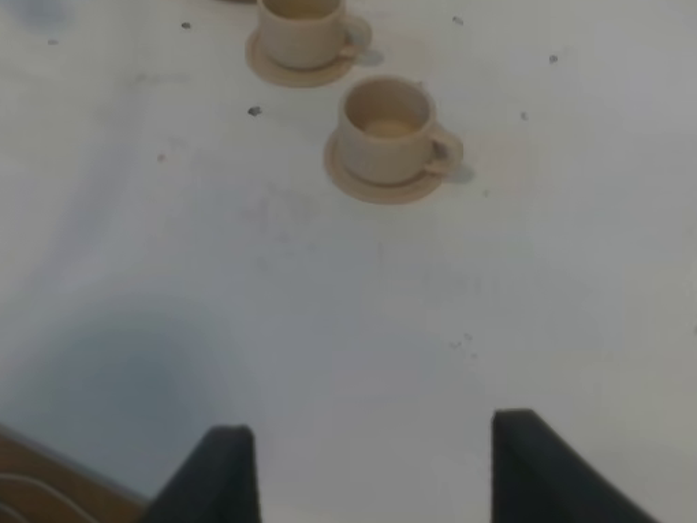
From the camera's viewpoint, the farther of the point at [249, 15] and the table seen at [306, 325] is the point at [249, 15].
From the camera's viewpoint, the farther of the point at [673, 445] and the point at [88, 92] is the point at [88, 92].
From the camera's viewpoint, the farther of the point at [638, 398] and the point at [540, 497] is the point at [638, 398].
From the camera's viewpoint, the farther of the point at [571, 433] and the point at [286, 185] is the point at [286, 185].
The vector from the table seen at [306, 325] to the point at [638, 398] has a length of 6.3 inches.
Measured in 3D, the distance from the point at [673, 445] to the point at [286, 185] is 9.4 inches.
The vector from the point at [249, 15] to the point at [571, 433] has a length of 13.7 inches.
